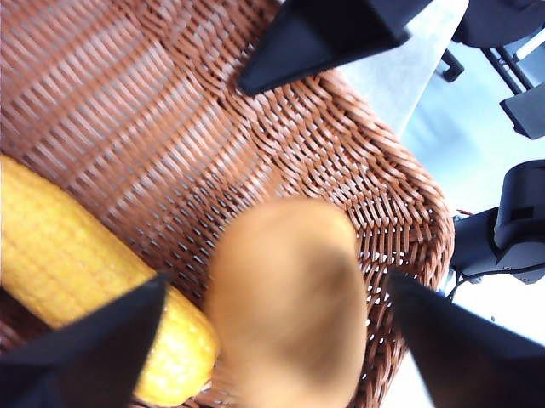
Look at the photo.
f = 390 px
Going straight from the yellow lumpy vegetable at (76,263) to the tan potato at (289,305) covers 10 centimeters.
Of the tan potato at (289,305) and the spot at pixel (493,136), the more distant from the viewpoint is the spot at pixel (493,136).
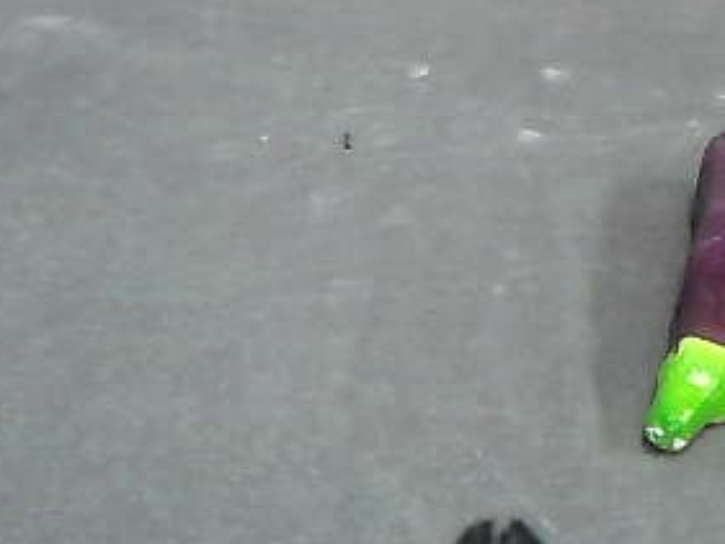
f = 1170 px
Going straight from the spot at pixel (357,50) to the spot at pixel (390,45) covers 2 centimeters.
Of the spot at pixel (390,45) and the spot at pixel (52,137), the more distant from the viewpoint is the spot at pixel (390,45).
